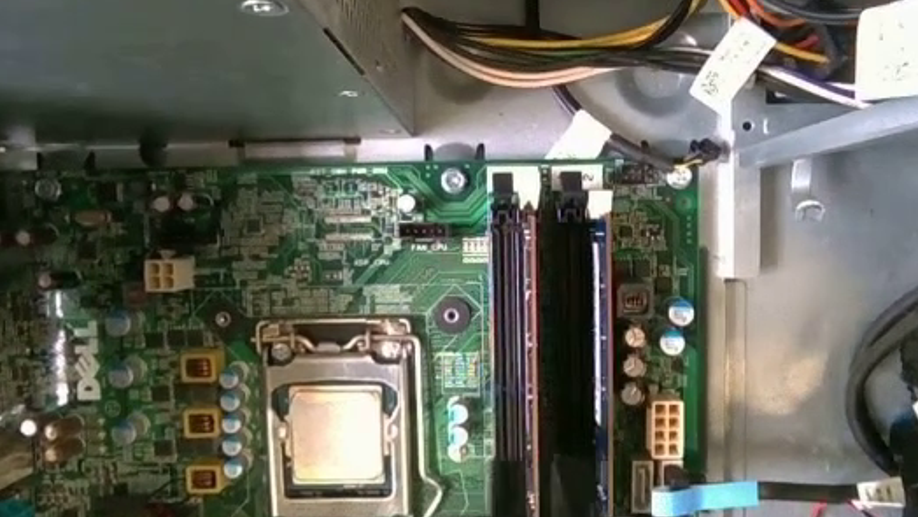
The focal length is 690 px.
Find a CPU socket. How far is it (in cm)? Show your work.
Location: (340, 377)
Opposite edges: (267, 420), (412, 420)
Apparent span = 412 − 267 = 145 px
Physical span ≈ 4.7 cm
Depth = focal length × physical span ÷ apparent span = 690 × 4.7 ÷ 145 = 22.4 cm
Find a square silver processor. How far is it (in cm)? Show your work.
Location: (337, 435)
Opposite edges: (333, 386), (337, 486)
Apparent span = √((337 − 333)² + (486 − 386)²) = 100 px
Physical span ≈ 3.3 cm
Depth = focal length × physical span ÷ apparent span = 690 × 3.3 ÷ 100 = 22.8 cm
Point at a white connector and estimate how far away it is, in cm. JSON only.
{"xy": [170, 274], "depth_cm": 21.5}
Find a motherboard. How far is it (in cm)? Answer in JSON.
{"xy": [286, 360], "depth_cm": 22.5}
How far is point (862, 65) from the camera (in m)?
0.126
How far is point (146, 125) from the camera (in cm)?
19.4
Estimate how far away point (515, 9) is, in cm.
22.8
